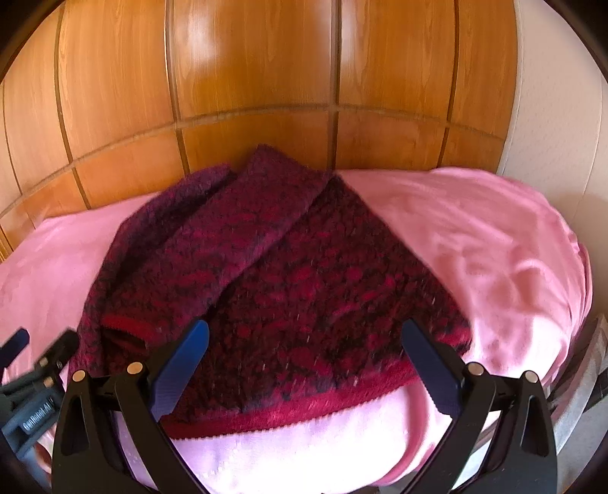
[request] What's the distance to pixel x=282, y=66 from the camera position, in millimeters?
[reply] The depth is 410 mm.
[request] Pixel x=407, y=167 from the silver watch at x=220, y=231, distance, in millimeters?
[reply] I don't see the silver watch anywhere in the frame.
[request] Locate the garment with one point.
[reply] x=304, y=285
